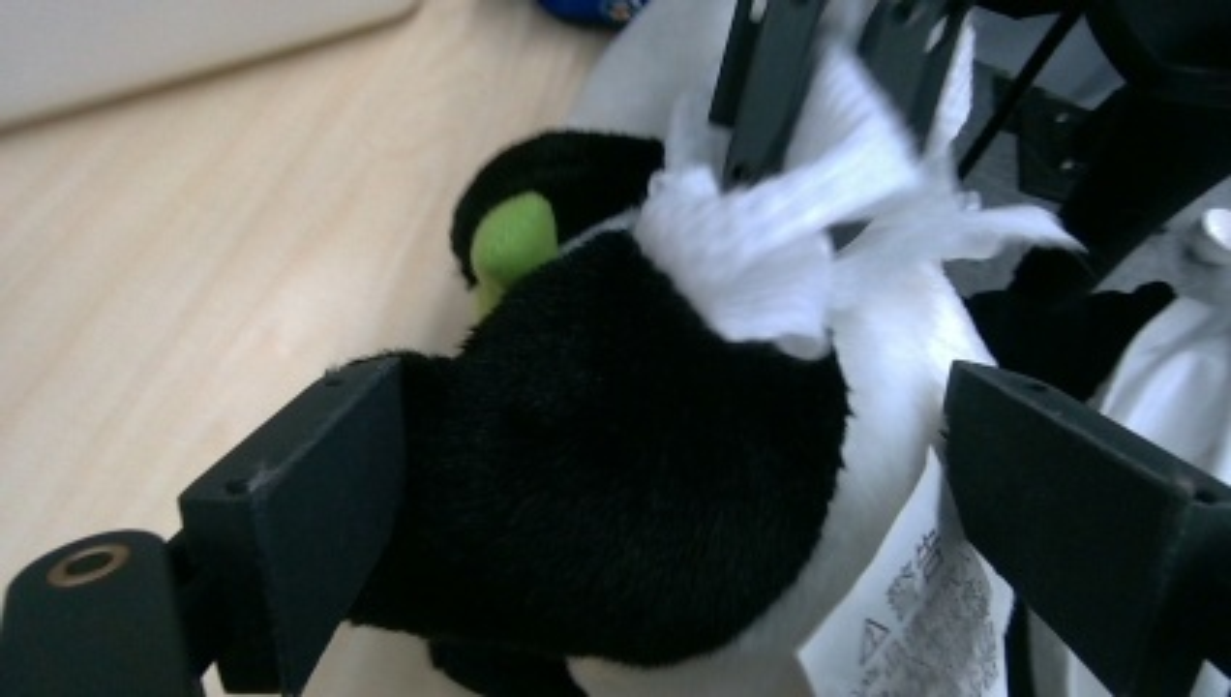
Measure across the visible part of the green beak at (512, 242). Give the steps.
Physical span ≈ 1.8 cm
Edges: (474, 274), (550, 211)
Span in the image = sqrt((550 - 474)^2 + (274 - 211)^2) = 99 px
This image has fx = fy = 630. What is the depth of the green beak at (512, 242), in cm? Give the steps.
Depth = focal length * physical span / span in the image = 630 * 1.8 / 99 = 11.5 cm
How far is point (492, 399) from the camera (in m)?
0.103
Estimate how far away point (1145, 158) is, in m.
0.390
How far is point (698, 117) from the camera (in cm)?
10.9
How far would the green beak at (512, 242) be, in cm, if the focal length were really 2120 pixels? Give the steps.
Depth = focal length * physical span / span in the image = 2120 * 1.8 / 99 = 38.5 cm
